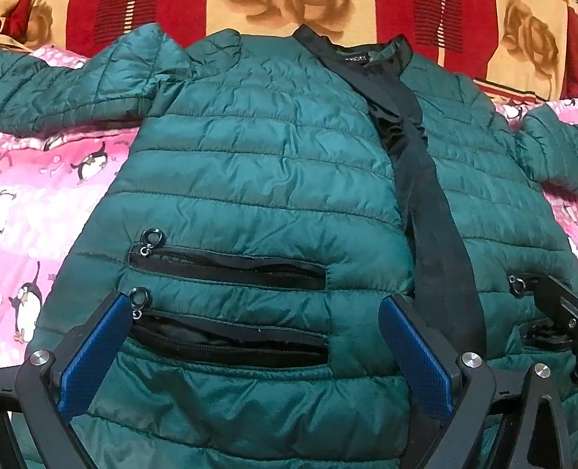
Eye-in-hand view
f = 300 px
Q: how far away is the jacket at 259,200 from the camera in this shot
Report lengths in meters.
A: That's 0.187 m.
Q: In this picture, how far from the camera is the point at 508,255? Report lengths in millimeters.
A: The point at 508,255 sits about 193 mm away.
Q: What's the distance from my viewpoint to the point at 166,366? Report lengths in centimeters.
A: That's 12.5 cm.
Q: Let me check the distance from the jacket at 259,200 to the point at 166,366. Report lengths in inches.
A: Somewhere around 4.5 in.
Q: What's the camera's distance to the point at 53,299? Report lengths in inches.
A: The depth is 5.1 in.
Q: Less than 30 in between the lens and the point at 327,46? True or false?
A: true
